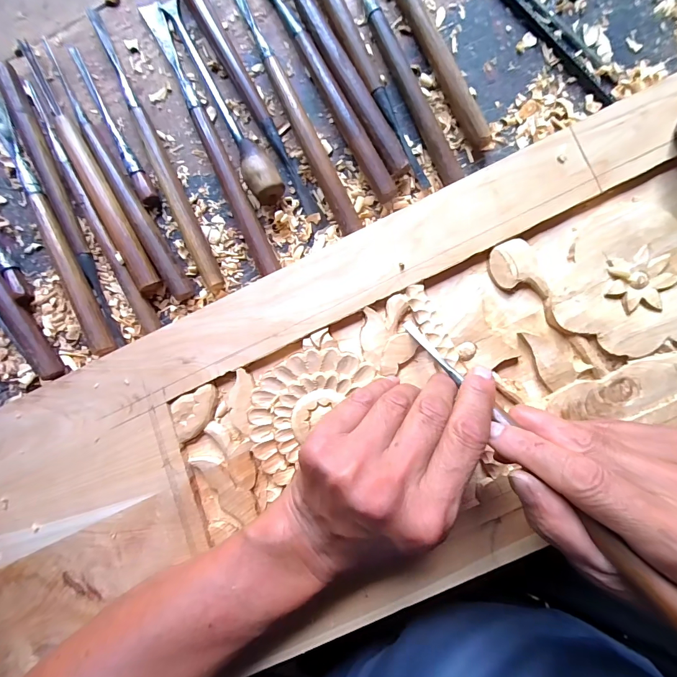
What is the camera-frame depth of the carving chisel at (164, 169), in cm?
31.0
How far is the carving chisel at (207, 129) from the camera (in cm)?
30.7
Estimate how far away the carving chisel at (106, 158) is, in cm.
31.3
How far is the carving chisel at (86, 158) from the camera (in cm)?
31.3
